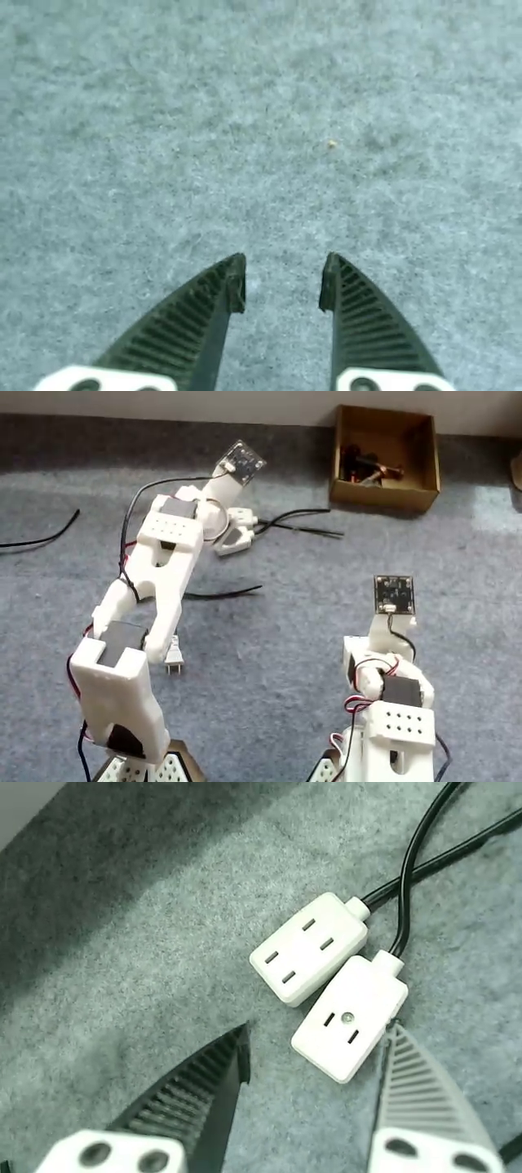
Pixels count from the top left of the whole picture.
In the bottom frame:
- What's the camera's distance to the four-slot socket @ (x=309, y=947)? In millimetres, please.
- Roughly 160 millimetres from the viewpoint.
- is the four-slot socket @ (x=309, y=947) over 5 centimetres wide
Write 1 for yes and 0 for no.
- 0
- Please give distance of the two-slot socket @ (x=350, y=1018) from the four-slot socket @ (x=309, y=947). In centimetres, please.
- 3.5 centimetres or so.
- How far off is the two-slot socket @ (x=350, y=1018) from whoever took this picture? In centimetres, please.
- Roughly 15.6 centimetres.
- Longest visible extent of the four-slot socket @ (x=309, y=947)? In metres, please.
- It comes to about 0.057 metres.
